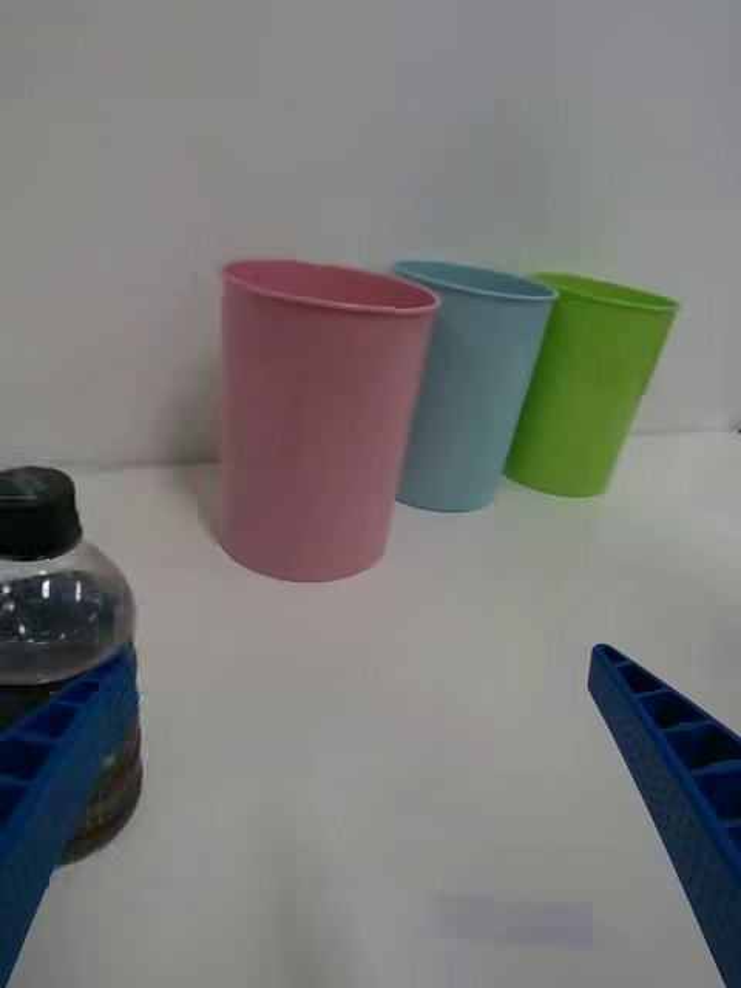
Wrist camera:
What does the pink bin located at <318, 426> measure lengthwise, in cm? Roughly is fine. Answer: 27 cm
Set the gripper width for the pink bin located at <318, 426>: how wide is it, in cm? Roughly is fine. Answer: 15 cm
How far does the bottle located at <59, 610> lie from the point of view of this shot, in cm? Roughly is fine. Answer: 22 cm
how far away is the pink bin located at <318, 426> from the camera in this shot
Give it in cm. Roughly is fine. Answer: 42 cm
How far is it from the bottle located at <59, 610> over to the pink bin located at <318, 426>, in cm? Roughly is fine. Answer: 24 cm
